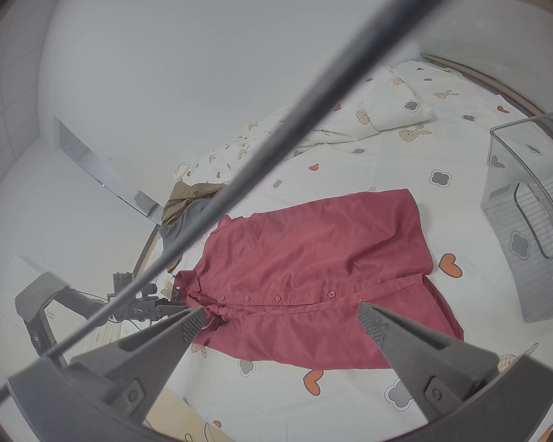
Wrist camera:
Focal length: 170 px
Judging from the image, how far is the point at (403, 362) from the point at (260, 362) in cm? 31.7 centimetres
How far does the point at (215, 127) sit from the point at (309, 65) in cm? 74.9 centimetres
At what distance from the camera does the point at (215, 127) appear in cm? 113.7 centimetres
Estimate the distance between the camera and the point at (203, 130). Measure in cm. 117.0 centimetres
Can you see whether the point at (260, 362) or the point at (403, 362) is farther from the camera? the point at (260, 362)
the depth at the point at (309, 65) in cm? 74.0 centimetres
I need to know: is the point at (423, 220) nearer the camera than the point at (360, 113) is? yes
